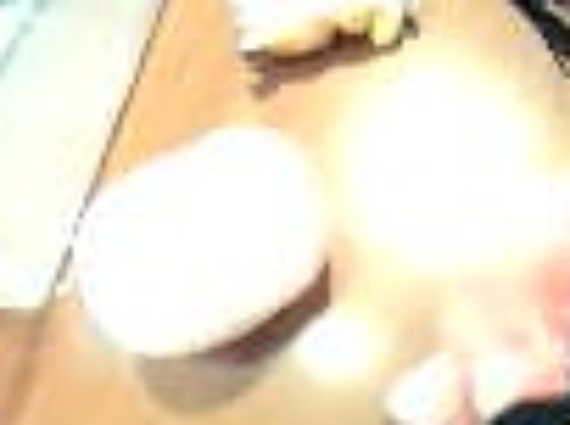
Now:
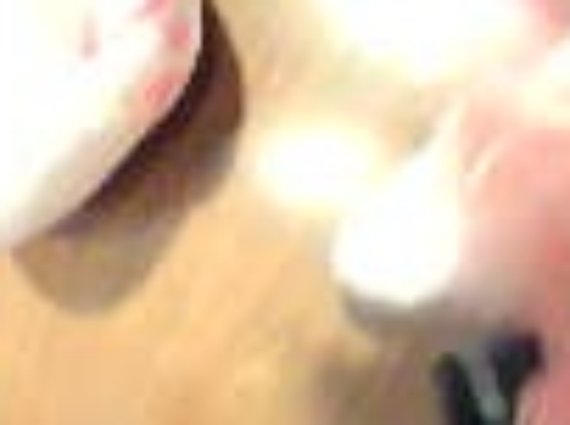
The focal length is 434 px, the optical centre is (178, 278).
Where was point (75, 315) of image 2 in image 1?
[178, 417]
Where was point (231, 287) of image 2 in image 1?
[304, 415]
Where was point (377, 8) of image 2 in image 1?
[423, 265]
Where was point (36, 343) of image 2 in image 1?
out of view
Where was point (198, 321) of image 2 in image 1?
out of view
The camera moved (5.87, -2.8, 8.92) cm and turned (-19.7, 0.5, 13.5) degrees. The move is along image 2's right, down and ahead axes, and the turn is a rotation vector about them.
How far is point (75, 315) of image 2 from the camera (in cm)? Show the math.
Match in image 1: (178, 417)
Lens distortion: small
With the camera's turn undone = (178, 417) rotated by (19.7, -0.5, -13.5) degrees = (188, 261)
Parallax in x = 188 - 75 = 113 px
Pixels from centre = 188 - 178 = 10 px
Depth = (focal length * move right - pixels from centre * move ahead) / parallax = (434 * 5.87 - 10 * 8.92) / 113 = (2547.58 - 89.2) / 113 = 2458.38 / 113 = 21.8 cm
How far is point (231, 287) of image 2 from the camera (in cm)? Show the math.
Match in image 1: (304, 415)
Lens distortion: too large to triangulate
Estimated depth: about 16.6 cm
